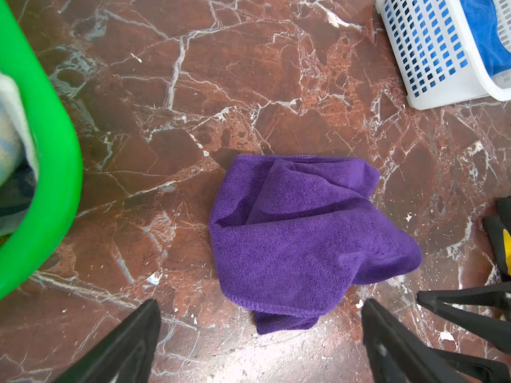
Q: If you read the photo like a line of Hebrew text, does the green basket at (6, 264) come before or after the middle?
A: after
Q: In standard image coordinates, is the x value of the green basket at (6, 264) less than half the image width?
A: yes
